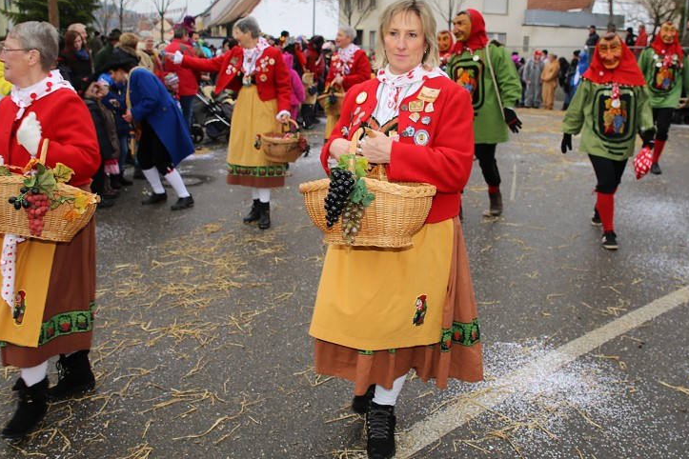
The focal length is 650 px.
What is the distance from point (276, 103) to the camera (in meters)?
6.93

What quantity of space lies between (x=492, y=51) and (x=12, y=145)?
5.41m

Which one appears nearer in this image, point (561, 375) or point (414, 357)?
point (414, 357)

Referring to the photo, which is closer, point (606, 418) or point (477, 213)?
point (606, 418)

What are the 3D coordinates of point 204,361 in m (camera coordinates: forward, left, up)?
(4.06, 0.86, -0.81)

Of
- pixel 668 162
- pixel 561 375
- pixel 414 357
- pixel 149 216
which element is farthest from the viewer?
pixel 668 162

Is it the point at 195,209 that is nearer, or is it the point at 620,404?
the point at 620,404

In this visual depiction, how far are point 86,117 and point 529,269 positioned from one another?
4.01 m

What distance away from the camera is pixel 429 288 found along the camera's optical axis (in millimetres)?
2903

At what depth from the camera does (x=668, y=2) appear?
2938 cm

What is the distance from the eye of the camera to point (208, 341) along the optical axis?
4.33 metres

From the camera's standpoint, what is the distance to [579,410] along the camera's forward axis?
3.55 metres

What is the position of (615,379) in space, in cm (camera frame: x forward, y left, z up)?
(390, -160, -88)

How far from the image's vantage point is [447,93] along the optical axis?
2857 millimetres

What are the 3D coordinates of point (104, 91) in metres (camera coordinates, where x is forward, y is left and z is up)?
(6.99, 2.61, 1.50)

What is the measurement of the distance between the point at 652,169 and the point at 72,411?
30.5 ft

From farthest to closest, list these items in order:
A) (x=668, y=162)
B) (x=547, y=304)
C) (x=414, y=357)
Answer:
(x=668, y=162), (x=547, y=304), (x=414, y=357)

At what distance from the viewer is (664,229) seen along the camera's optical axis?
7084 millimetres

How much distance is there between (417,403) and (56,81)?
2521mm

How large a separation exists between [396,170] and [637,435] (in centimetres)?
189

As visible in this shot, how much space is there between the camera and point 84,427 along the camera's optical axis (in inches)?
132

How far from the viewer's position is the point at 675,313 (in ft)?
16.0

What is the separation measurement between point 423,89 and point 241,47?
4.37 metres
